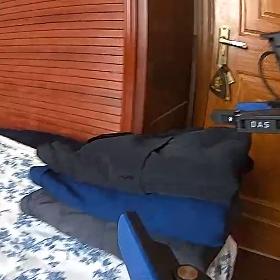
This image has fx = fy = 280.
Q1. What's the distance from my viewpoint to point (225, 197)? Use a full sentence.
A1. The scene depth at point (225, 197) is 37.5 centimeters.

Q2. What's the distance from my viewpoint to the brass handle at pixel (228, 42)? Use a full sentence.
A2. The scene depth at the brass handle at pixel (228, 42) is 109.1 centimeters.

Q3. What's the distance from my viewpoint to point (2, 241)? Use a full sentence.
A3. The scene depth at point (2, 241) is 46.8 centimeters.

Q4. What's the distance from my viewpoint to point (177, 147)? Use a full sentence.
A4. The scene depth at point (177, 147) is 46.3 centimeters.

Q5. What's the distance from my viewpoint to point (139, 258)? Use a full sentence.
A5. The scene depth at point (139, 258) is 9.7 centimeters.

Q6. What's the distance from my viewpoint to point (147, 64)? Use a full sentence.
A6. The scene depth at point (147, 64) is 73.0 centimeters.

